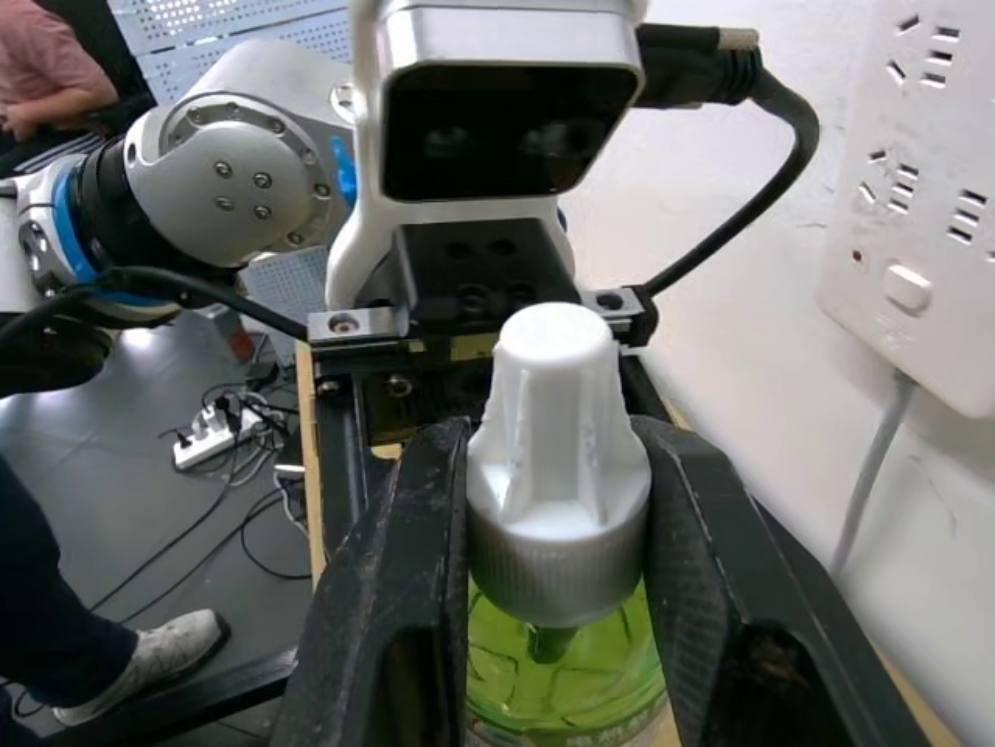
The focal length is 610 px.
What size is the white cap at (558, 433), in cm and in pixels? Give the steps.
Physical size: about 4.5 cm
Edge pixels: (558, 302), (558, 627)
Size in pixels = 627 - 302 = 325 px
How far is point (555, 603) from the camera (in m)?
0.082
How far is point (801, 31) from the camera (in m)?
0.299
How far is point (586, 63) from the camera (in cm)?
9.9
